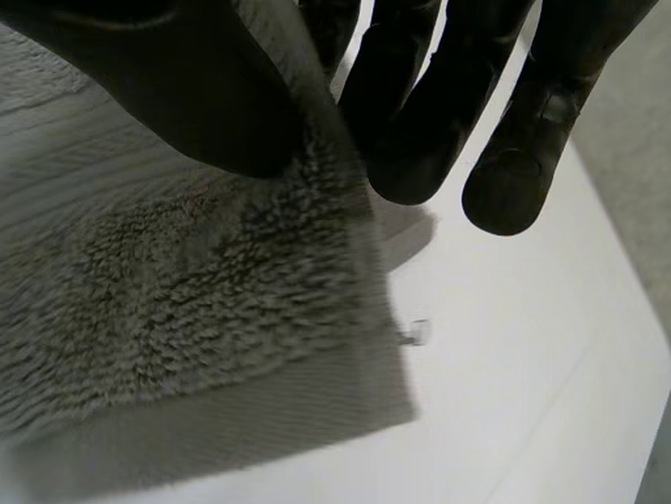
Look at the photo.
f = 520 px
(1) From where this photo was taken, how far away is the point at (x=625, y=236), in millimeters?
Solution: 630 millimetres
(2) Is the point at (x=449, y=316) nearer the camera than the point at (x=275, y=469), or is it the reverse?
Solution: the point at (x=275, y=469)
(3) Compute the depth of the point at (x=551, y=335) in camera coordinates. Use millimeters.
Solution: 434 millimetres
